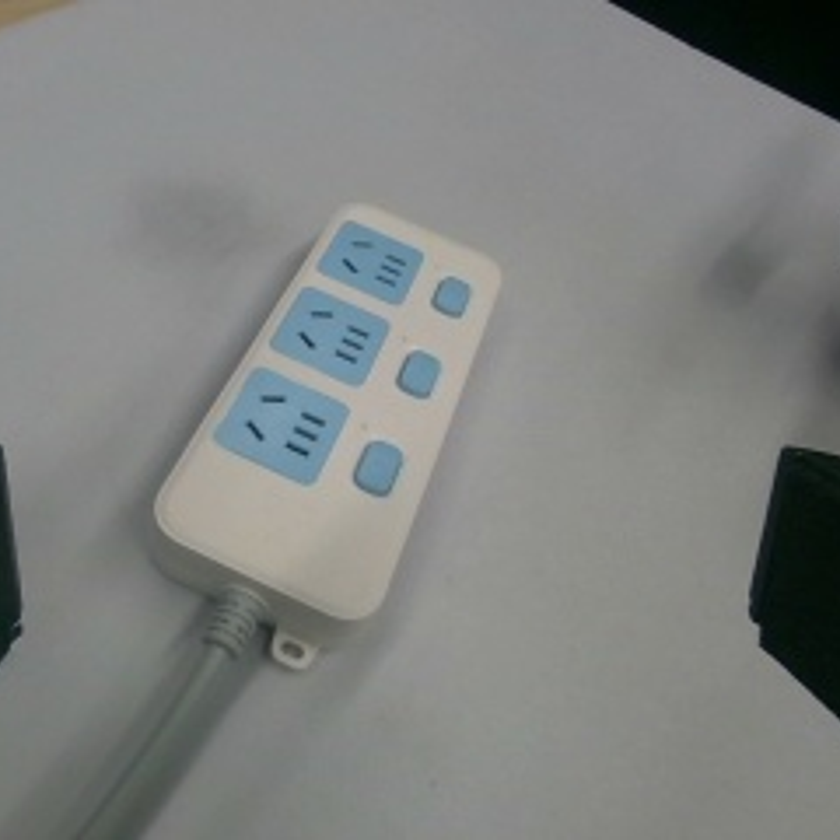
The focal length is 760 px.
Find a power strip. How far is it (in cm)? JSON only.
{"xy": [327, 449], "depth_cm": 23.6}
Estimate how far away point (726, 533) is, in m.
0.286
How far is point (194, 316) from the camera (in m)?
0.293
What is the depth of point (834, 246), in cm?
40.7
